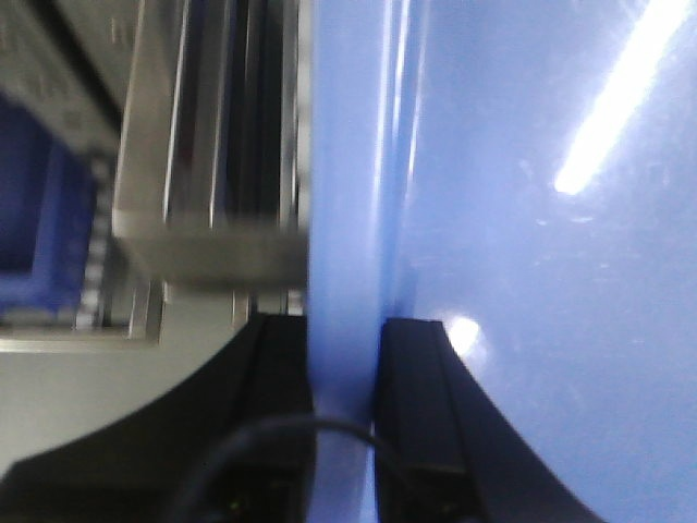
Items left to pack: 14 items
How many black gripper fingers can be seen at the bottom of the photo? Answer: There are two black gripper fingers.
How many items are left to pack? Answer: 14 items
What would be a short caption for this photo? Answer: Gripper at a shiny plastic edge
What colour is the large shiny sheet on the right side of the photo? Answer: It is light blue.
Let me know the depth of the point at pixel (543, 272). [cm] Answer: 13.7 cm
